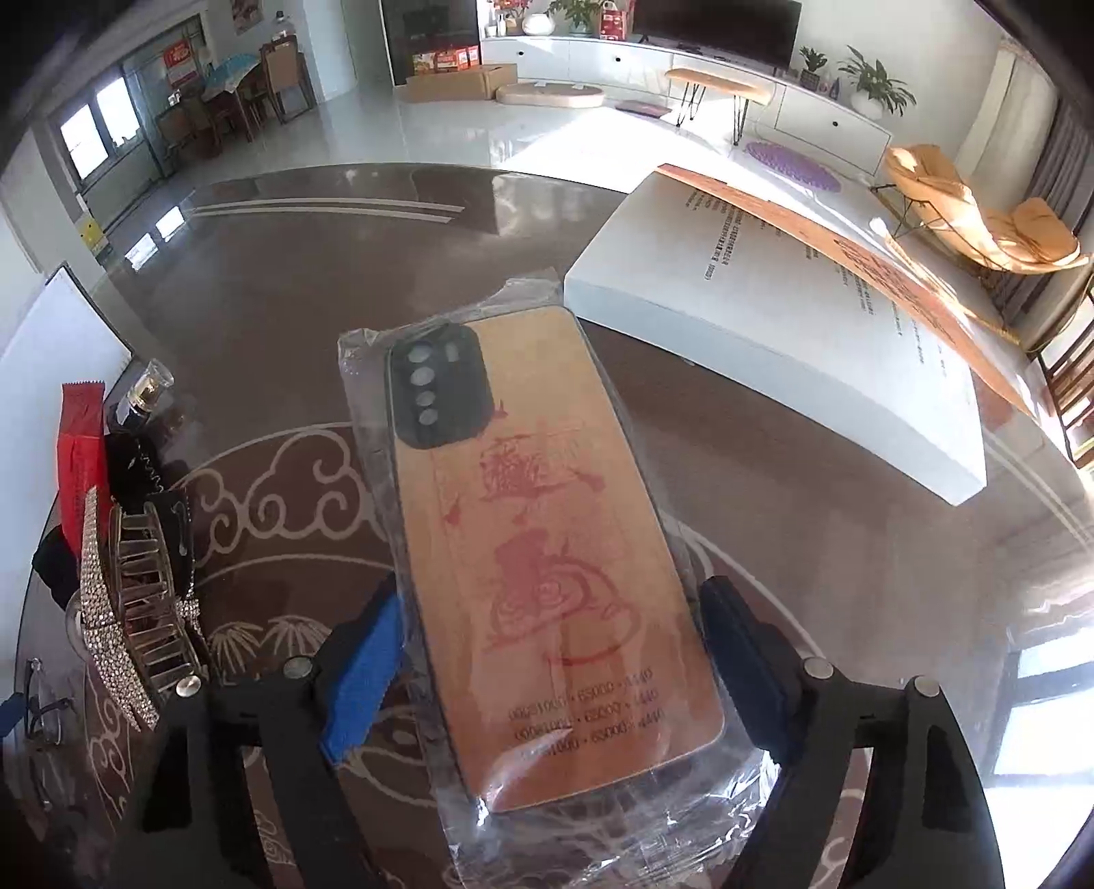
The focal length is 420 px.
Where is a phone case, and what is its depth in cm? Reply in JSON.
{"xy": [571, 668], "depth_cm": 9.7}
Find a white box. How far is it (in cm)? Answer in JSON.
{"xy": [685, 273], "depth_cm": 14.3}
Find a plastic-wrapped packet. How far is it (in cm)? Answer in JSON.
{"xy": [586, 748], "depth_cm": 8.7}
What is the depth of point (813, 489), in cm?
13.1
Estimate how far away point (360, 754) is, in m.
0.094
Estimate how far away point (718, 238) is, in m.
0.153
